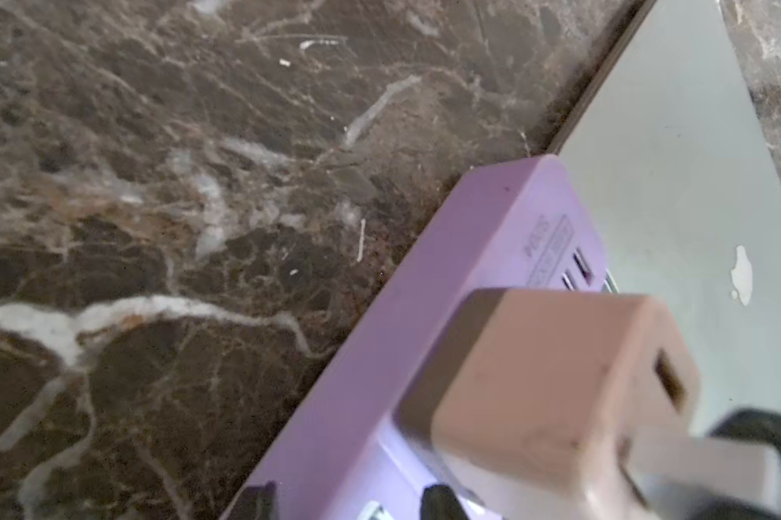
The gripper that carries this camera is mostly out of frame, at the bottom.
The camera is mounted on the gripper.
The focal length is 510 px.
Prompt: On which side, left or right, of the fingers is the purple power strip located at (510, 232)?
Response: Right

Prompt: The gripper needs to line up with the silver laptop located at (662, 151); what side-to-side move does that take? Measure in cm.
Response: 15.6 centimetres to the right

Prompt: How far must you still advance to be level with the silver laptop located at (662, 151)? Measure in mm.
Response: 176 millimetres

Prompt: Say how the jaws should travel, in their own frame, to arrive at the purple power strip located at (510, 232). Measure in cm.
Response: 4.7 centimetres to the right, 2.2 centimetres up, 6.4 centimetres forward

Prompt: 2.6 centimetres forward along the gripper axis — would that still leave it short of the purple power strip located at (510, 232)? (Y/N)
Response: Y

